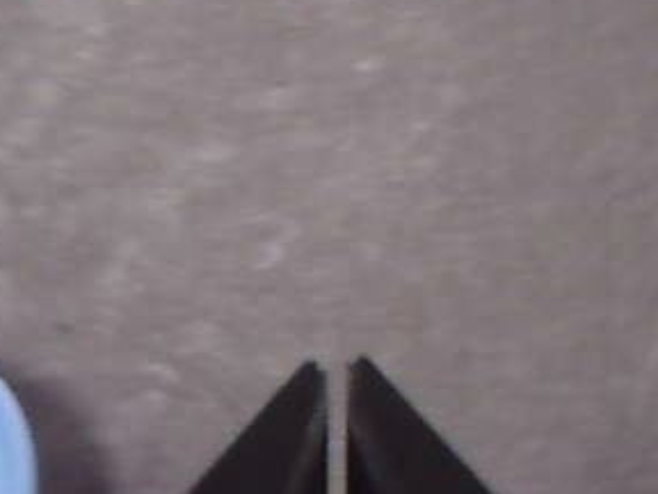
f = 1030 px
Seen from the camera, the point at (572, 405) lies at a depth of 28.6 centimeters.
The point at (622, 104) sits 40.0 centimeters from the camera.
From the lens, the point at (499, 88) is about 42.7 centimeters away.
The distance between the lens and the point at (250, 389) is 31.2 centimeters.
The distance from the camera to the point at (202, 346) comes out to 33.1 centimeters.
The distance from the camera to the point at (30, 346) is 34.6 centimeters.
